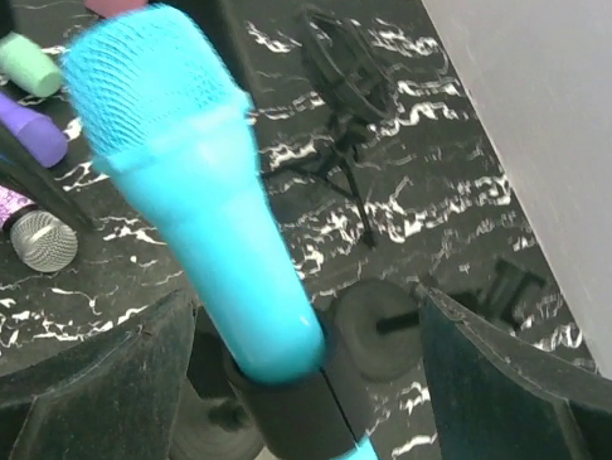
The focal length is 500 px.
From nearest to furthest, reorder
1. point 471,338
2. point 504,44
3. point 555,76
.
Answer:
1. point 471,338
2. point 555,76
3. point 504,44

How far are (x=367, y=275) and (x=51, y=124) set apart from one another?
0.368m

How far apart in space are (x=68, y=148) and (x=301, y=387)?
458 millimetres

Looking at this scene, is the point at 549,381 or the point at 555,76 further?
the point at 555,76

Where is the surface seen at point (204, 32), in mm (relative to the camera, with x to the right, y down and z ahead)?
(-43, -84, 209)

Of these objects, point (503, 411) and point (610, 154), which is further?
point (610, 154)

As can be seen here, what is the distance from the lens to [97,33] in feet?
0.426

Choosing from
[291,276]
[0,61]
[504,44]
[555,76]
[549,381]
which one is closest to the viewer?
[549,381]

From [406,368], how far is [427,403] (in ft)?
0.164

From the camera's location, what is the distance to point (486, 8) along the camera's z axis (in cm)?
66.4

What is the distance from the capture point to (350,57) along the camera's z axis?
32.7 centimetres

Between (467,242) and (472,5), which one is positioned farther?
(472,5)

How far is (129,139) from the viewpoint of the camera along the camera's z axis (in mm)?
130

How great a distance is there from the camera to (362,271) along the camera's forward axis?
57.5 centimetres

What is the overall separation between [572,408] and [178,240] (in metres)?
0.112

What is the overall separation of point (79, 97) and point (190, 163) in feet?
0.117

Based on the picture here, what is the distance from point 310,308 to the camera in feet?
0.565

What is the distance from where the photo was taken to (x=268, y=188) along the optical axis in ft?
1.887

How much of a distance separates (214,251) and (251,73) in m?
0.100

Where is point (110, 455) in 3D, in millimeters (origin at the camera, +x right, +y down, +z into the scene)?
(-35, 40, 88)

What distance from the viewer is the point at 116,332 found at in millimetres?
108

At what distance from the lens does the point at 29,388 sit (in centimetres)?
7.6

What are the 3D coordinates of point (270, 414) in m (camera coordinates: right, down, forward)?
(-0.012, 0.063, 0.169)
